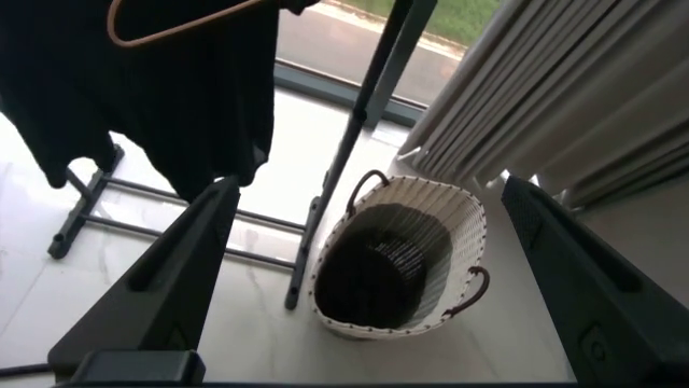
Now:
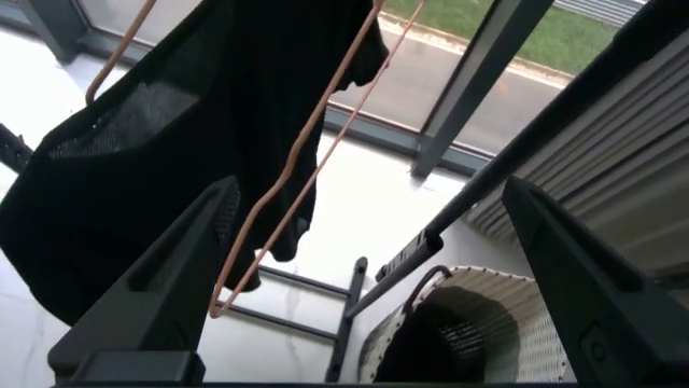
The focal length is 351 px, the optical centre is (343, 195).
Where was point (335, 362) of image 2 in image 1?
[293, 286]
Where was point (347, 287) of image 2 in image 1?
[303, 223]
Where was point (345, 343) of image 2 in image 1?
[302, 270]
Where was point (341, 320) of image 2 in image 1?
[299, 251]
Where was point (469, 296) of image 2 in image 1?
[409, 213]
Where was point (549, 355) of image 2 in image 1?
[472, 247]
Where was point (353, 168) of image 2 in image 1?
[307, 121]
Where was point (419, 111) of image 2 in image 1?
[365, 66]
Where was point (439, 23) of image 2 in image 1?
out of view
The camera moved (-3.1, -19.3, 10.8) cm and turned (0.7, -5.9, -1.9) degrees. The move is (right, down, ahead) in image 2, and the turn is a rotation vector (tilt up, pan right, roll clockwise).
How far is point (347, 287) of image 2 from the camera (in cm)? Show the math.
In image 1: (303, 223)
Lens distortion: small
Without the rotation = (303, 223) rotated by (-0.7, 5.9, 1.9) degrees = (338, 226)
Shift in y = 226 - 287 = -61 px
Pixels from centre = 226 - 195 = 31 px
Depth = (focal length × move down - pixels from centre × move ahead) / shift = (351 × (-19.3) - 31 × 10.8) / (-61) = (-6774.3 - 334.8) / (-61) = -7109.1 / (-61) = 116.5 cm
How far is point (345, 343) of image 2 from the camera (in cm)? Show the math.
In image 1: (302, 270)
Lens distortion: small
Without the rotation = (302, 270) rotated by (-0.7, 5.9, 1.9) degrees = (336, 273)
Shift in y = 273 - 343 = -70 px
Pixels from centre = 273 - 195 = 78 px
Depth = (focal length × move down - pixels from centre × move ahead) / shift = (351 × (-19.3) - 78 × 10.8) / (-70) = (-6774.3 - 842.4) / (-70) = -7616.7 / (-70) = 108.8 cm
